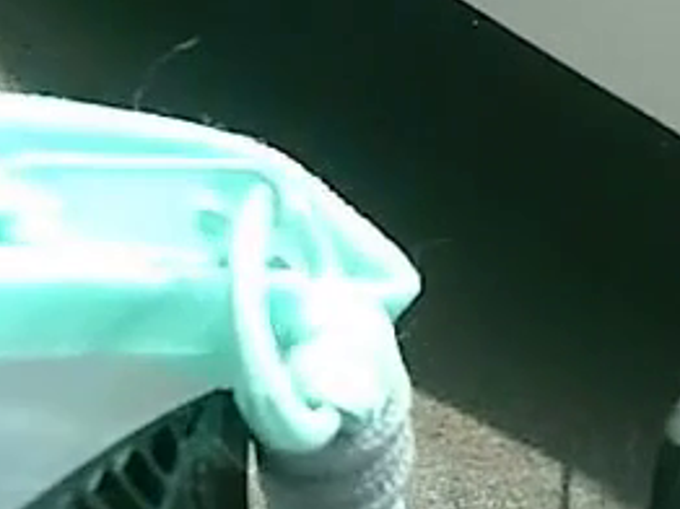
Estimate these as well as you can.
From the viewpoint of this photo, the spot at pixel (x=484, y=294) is 39.6 cm away.
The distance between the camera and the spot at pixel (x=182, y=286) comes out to 12.8 cm.
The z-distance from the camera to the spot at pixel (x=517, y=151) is 43.2 cm.
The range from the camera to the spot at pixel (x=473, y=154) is 42.7 cm.
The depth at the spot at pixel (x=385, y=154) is 41.9 cm.
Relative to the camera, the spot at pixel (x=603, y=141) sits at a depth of 44.2 cm.
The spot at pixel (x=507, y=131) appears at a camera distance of 43.6 cm.
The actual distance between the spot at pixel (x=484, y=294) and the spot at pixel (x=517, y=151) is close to 6.5 cm.
